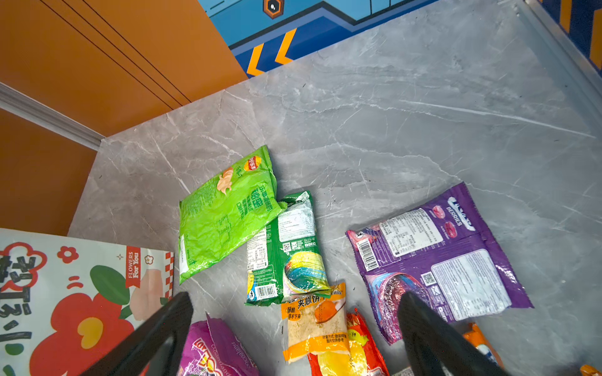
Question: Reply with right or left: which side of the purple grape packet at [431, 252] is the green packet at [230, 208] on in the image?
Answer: Left

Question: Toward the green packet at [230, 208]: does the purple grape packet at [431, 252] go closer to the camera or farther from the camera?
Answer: Farther

